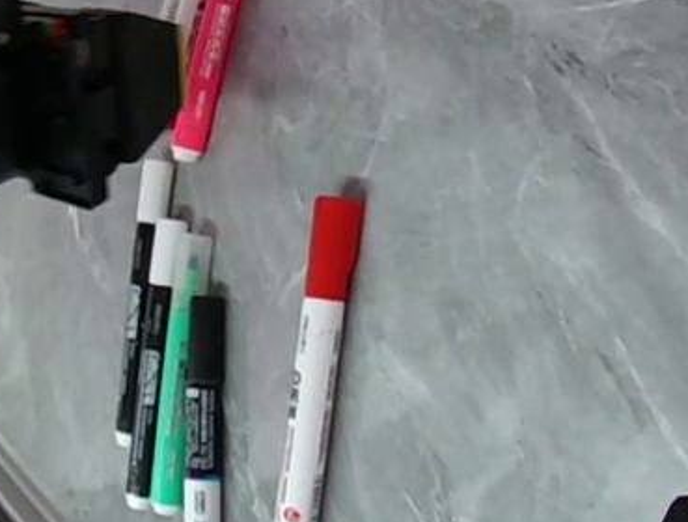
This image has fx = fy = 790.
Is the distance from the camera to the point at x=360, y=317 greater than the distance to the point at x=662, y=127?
yes
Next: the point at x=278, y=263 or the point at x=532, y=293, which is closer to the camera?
the point at x=532, y=293
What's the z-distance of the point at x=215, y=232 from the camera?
14.2 inches
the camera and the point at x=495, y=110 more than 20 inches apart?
no
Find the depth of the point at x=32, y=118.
10.2 inches
